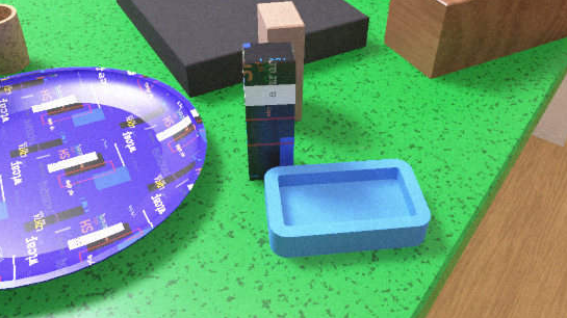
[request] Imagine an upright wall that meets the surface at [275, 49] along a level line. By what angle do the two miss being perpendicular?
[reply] 0°
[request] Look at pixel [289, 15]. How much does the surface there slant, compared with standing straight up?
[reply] 90°
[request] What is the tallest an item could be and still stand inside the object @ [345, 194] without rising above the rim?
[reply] 0.8 centimetres
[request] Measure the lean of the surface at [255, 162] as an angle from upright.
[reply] 0°
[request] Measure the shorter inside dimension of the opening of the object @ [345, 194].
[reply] 3.3 centimetres
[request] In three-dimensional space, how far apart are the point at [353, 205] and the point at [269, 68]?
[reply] 7.6 centimetres
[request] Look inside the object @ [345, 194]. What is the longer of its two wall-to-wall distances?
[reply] 6.1 centimetres
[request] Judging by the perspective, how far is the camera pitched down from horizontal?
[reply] 41°
